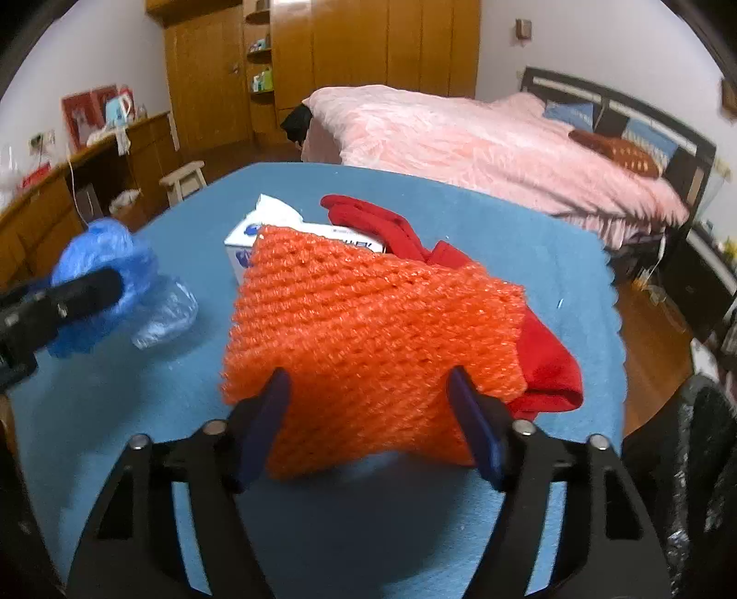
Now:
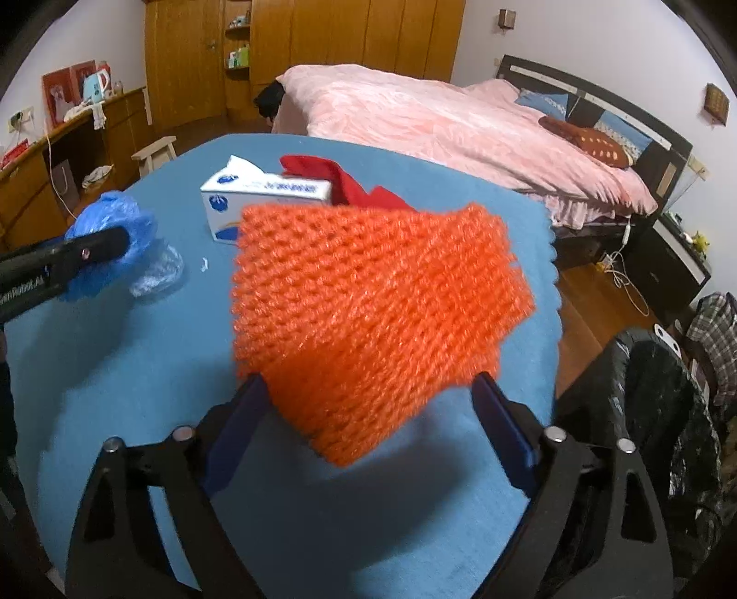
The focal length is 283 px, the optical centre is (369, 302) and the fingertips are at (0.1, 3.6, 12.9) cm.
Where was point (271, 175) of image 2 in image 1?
[314, 225]
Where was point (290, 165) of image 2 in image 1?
[336, 212]
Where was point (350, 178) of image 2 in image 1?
[406, 230]
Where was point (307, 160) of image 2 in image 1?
[355, 204]
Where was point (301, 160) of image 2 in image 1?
[348, 205]
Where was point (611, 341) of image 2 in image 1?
[675, 400]
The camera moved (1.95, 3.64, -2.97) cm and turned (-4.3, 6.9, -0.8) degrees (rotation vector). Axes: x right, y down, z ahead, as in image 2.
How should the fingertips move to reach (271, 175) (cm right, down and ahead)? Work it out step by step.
In image 1: (314, 225)
Lens distortion: too large to triangulate
Estimated depth ≈ 19.5 cm
Right of the camera ≈ -7.7 cm
Down from the camera ≈ -9.9 cm
From the fingertips = (right, down, depth) − fingertips = (-7.7, -9.9, 19.5) − (0.1, 3.6, 12.9) = (-7.8, -13.5, 6.6) cm
Between the fingers? no
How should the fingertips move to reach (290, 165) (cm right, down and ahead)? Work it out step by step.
In image 1: (336, 212)
Lens distortion: too large to triangulate
Estimated depth ≈ 18.5 cm
Right of the camera ≈ -5.8 cm
Down from the camera ≈ -10.1 cm
From the fingertips = (right, down, depth) − fingertips = (-5.8, -10.1, 18.5) − (0.1, 3.6, 12.9) = (-5.9, -13.7, 5.6) cm
Between the fingers? no
